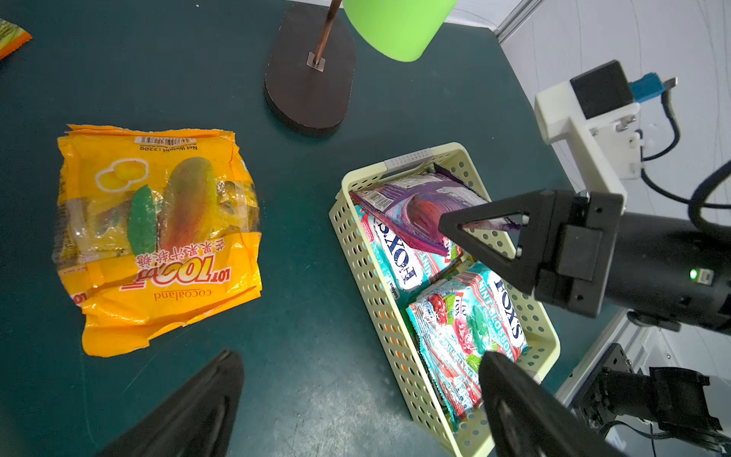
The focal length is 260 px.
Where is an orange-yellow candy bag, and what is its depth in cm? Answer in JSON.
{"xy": [156, 251], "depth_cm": 21.8}
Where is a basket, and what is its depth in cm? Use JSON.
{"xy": [476, 441], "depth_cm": 25.4}
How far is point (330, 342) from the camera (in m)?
0.294
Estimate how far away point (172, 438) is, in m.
0.065
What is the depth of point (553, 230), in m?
0.163
